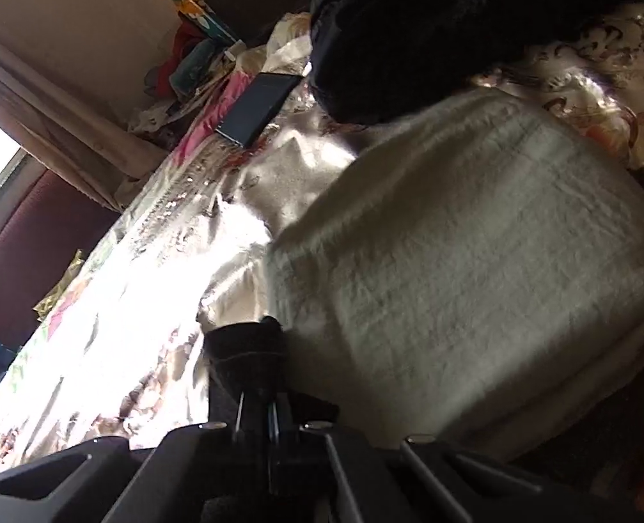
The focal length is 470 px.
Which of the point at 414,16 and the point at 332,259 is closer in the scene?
the point at 332,259

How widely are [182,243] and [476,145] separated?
0.485m

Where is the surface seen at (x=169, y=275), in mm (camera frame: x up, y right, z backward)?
(-18, -202, -611)

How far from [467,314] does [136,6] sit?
7.027 ft

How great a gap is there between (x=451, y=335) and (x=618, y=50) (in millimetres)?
248

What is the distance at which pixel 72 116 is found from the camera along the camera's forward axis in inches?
71.38

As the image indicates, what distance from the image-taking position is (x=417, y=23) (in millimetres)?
367

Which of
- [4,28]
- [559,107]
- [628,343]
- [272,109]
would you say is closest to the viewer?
[628,343]

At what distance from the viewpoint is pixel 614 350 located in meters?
0.132

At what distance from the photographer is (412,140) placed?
269mm

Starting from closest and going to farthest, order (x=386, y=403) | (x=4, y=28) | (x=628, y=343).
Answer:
(x=628, y=343) → (x=386, y=403) → (x=4, y=28)

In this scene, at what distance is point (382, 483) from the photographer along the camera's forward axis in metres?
0.070

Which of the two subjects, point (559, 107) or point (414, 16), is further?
point (414, 16)

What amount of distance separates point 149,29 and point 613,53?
2115mm

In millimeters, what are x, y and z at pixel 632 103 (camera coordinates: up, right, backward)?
(96, 190, -231)

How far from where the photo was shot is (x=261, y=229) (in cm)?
47.5

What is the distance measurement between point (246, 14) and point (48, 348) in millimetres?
1061

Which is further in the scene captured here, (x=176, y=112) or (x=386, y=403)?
(x=176, y=112)

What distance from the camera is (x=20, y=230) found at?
6.091ft

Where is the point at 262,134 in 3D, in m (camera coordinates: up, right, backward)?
(0.209, -0.094, -0.762)

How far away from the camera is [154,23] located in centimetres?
186.0

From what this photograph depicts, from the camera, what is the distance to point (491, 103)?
0.821ft

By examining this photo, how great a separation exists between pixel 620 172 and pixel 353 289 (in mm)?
139
